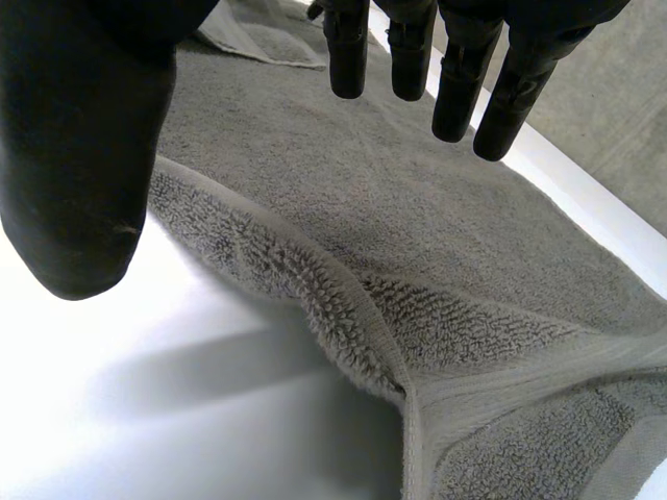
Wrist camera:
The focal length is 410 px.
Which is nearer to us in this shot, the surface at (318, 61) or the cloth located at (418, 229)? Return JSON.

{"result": "cloth located at (418, 229)"}

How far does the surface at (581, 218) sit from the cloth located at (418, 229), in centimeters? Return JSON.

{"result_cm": 28.4}

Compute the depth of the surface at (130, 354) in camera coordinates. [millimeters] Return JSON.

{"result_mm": 149}

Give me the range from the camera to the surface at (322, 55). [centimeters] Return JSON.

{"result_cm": 44.7}

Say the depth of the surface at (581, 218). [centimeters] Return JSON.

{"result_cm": 45.8}

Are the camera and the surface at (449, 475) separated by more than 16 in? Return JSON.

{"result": false}

